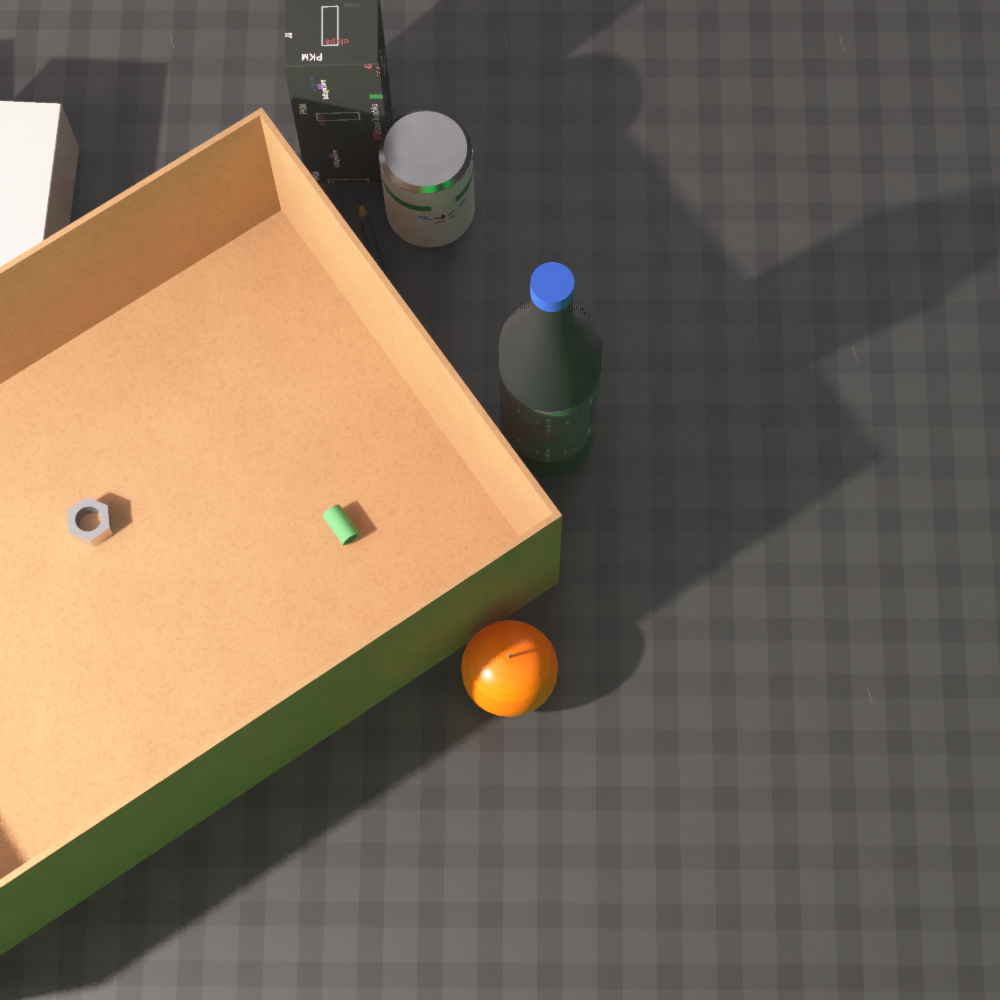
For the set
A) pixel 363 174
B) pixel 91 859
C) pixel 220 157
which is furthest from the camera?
pixel 363 174

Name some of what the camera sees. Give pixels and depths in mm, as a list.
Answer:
- can [427, 177]: 1840 mm
- cap [341, 524]: 1846 mm

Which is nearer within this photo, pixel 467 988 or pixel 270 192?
pixel 467 988

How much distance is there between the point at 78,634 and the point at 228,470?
0.176 m

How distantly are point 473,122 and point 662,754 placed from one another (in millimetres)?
563

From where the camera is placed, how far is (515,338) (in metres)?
1.685

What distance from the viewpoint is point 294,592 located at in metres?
1.845

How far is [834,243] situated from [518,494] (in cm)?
38.0

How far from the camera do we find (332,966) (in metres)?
1.755

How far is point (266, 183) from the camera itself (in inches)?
74.56

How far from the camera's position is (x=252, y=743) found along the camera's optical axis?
5.555 ft

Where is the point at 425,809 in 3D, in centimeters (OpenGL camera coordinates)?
(-5.7, -23.7, -179.2)

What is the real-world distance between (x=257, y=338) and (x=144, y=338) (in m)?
0.092

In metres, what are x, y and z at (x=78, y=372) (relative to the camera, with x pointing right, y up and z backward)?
(-0.343, 0.104, -1.906)

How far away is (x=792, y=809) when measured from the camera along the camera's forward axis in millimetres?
1790

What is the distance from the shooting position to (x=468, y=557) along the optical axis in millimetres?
1853

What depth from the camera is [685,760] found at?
180.3 centimetres
